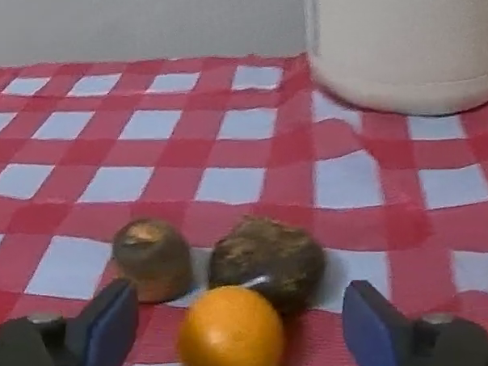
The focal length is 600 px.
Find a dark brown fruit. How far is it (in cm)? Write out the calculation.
Pixel: (268, 249)
Edge pixels: (218, 243), (319, 283)
Apparent size = sqrt((319 - 218)^2 + (283 - 243)^2) = 109 px
True size ≈ 3.7 cm
Distance = focal length * true size / apparent size = 600 * 3.7 / 109 = 20.4 cm
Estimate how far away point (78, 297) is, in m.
0.219
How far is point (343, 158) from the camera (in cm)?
28.2
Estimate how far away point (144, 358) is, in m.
0.191
